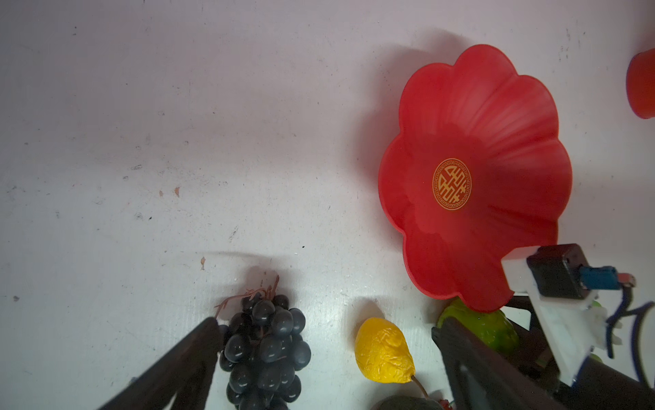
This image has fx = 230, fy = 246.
(1) With y measured upward from the image's bottom edge, is the y of the small yellow fruit @ [385, 362] less than the y of the gold emblem?
A) no B) yes
Solution: B) yes
(2) Were the photo printed and hung upside down on a wall, which of the small yellow fruit @ [385, 362] or the gold emblem would be seen nearer the floor?
A) the gold emblem B) the small yellow fruit
Solution: A) the gold emblem
(3) Someone sees this photo reflected in a mirror. Which half, left or right, should they look at to find the gold emblem?
A) left B) right
Solution: A) left
